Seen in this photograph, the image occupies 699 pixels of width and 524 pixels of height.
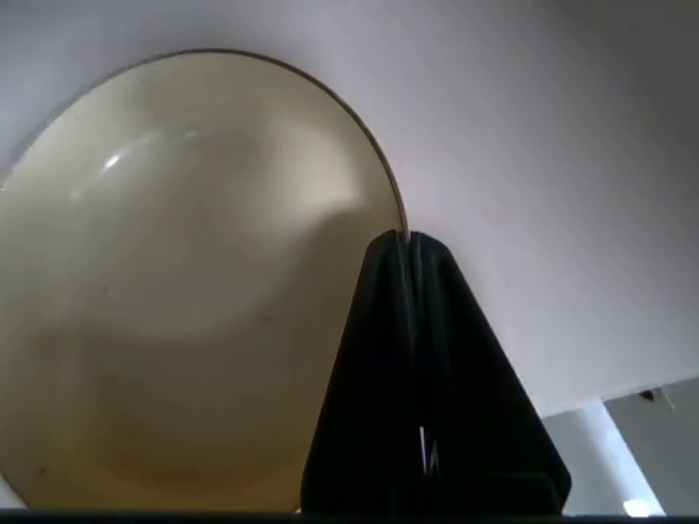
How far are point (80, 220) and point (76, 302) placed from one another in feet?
0.093

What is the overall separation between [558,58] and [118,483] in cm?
19.8

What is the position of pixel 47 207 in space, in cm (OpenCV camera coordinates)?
(-10.4, -1.9, 16.8)

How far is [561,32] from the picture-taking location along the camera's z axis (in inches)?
6.30

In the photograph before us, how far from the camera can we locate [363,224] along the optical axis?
156 mm

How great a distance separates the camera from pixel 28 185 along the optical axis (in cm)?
16.5

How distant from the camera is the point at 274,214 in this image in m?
0.165

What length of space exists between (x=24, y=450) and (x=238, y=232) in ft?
0.301

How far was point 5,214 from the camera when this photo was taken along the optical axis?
0.536ft

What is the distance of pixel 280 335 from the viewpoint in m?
0.162

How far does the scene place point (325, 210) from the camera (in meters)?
0.161

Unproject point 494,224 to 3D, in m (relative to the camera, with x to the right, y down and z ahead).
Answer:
(0.050, -0.013, 0.163)

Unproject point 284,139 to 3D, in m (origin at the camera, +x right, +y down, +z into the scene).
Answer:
(-0.022, -0.042, 0.162)

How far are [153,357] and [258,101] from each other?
0.307ft

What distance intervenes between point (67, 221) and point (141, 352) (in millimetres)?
53

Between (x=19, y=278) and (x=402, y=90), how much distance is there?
146mm

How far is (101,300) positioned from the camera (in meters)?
0.168

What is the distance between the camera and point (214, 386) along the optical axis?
0.529 feet
